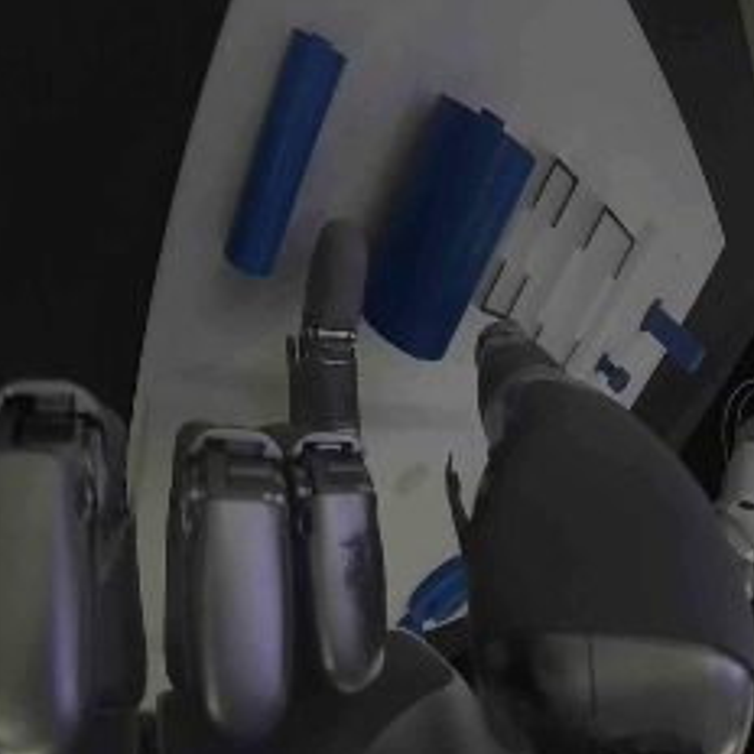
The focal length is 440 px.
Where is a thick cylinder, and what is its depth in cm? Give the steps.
Position in the image: (443, 225)
Endpoints: (390, 205), (492, 254)
Size in the image = √((492 - 390)² + (254 - 205)²) = 113 px
Physical size ≈ 3.3 cm
Distance = focal length × physical size / size in the image = 440 × 3.3 / 113 = 12.8 cm
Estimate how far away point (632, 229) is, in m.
0.214
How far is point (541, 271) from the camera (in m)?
0.173
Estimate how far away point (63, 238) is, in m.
0.096
